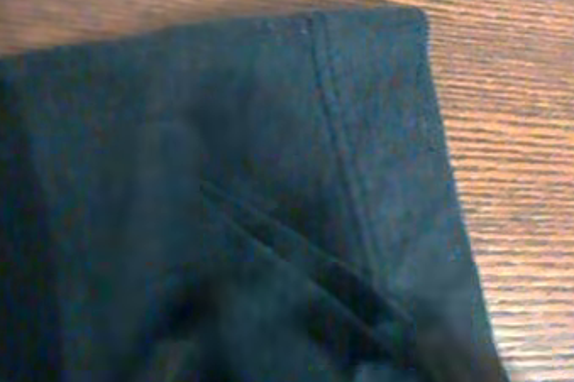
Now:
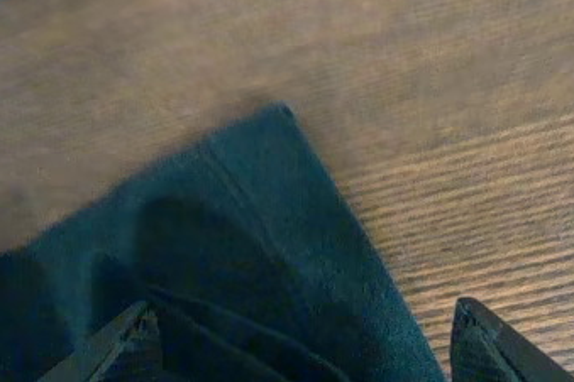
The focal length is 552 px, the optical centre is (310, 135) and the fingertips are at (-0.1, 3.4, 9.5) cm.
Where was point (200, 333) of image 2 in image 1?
[259, 249]
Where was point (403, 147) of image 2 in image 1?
[503, 104]
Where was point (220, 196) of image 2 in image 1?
[305, 91]
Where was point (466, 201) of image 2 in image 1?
[544, 178]
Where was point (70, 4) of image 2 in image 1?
out of view
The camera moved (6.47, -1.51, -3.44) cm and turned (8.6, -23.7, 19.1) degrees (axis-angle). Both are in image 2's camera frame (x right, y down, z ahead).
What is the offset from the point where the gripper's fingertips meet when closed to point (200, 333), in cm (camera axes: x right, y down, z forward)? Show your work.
Same point in image 1: (259, 249)
Lens distortion: small
With the camera's turn undone = (259, 249) rotated by (-8.6, 23.7, -19.1) degrees = (554, 320)
Disparity in x = 554 - 200 = 354 px
Pixels from centre = 554 - 310 = 244 px
Depth = (focal length × move right - pixels from centre × move ahead) / disparity = (552 × 6.47 - 244 × (-3.44)) / 354 = (3571.44 - (-839.36)) / 354 = 4410.8 / 354 = 12.5 cm
Right of the camera = (x - centre x) × depth / focal length = (200 - 310) × 12.5 / 552 = -2.5 cm
Down from the camera = (y - centre y) × depth / focal length = (333 - 135) × 12.5 / 552 = 4.5 cm
Offset = (right, down, depth) - fingertips = (-2.5, 4.5, 12.5) - (-0.1, 3.4, 9.5) = (-2.4, 1.1, 3.0) cm
Between the fingers? no
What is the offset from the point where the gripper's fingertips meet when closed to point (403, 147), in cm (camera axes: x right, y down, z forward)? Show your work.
Same point in image 1: (503, 104)
Lens distortion: small
With the camera's turn undone = (503, 104) rotated by (-8.6, 23.7, -19.1) degrees = (802, 66)
Disparity in x = 802 - 403 = 399 px
Pixels from centre = 802 - 310 = 492 px
Depth = (focal length × move right - pixels from centre × move ahead) / disparity = (552 × 6.47 - 492 × (-3.44)) / 399 = (3571.44 - (-1692.48)) / 399 = 5263.92 / 399 = 13.2 cm
Right of the camera = (x - centre x) × depth / focal length = (403 - 310) × 13.2 / 552 = 2.2 cm
Down from the camera = (y - centre y) × depth / focal length = (147 - 135) × 13.2 / 552 = 0.3 cm
Offset = (right, down, depth) - fingertips = (2.2, 0.3, 13.2) - (-0.1, 3.4, 9.5) = (2.3, -3.1, 3.7) cm
Between the fingers? no
